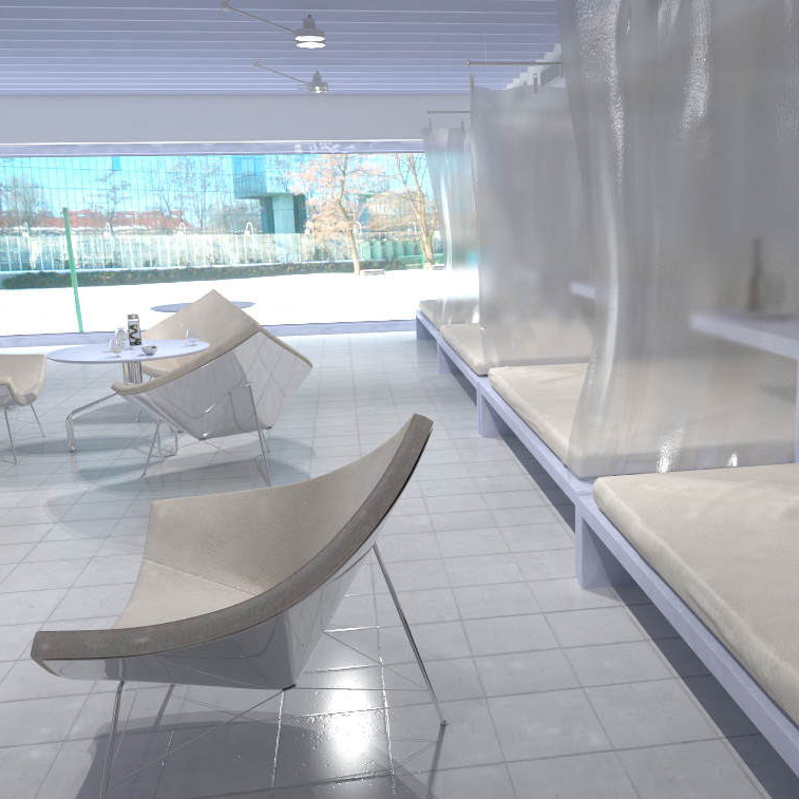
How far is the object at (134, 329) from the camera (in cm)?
504.6
